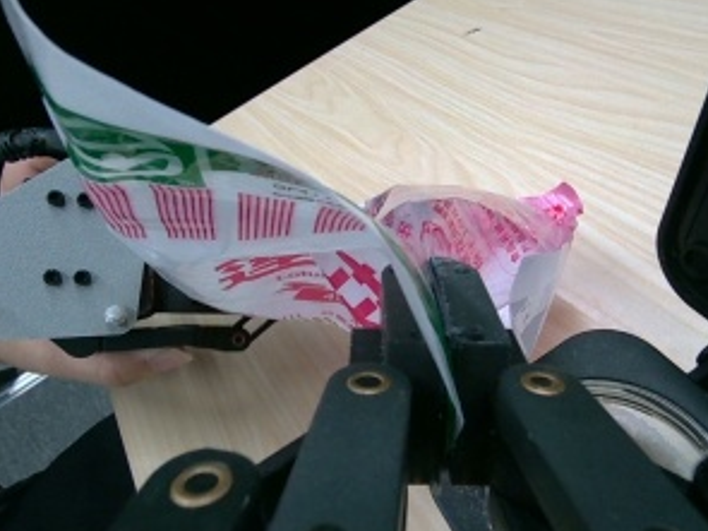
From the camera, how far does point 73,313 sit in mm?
146

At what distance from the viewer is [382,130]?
1.278 feet

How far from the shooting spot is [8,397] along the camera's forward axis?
128.8 cm

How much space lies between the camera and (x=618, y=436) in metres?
0.061

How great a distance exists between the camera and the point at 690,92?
31.0cm

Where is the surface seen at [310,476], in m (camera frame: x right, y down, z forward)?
(-0.005, 0.023, 0.057)

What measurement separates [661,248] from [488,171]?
197 mm

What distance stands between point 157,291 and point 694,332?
0.726ft

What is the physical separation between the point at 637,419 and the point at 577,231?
157 millimetres

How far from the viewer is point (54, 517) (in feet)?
1.175

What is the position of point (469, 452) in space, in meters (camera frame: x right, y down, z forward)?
(0.018, 0.029, 0.080)

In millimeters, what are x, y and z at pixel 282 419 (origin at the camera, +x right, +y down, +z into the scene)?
(-35, 76, 260)

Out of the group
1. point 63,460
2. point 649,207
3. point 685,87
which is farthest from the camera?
point 63,460

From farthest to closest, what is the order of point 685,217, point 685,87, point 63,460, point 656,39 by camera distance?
point 63,460 → point 656,39 → point 685,87 → point 685,217

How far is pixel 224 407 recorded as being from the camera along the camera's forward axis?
0.276 meters

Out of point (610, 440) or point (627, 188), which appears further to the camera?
point (627, 188)

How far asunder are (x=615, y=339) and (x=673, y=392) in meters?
0.020

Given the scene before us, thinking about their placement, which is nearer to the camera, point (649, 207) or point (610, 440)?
point (610, 440)

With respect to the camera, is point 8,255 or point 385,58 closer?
point 8,255

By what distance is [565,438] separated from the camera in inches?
2.41

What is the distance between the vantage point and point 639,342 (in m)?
0.140

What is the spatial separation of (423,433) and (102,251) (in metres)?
0.106

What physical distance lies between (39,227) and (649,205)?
0.271m
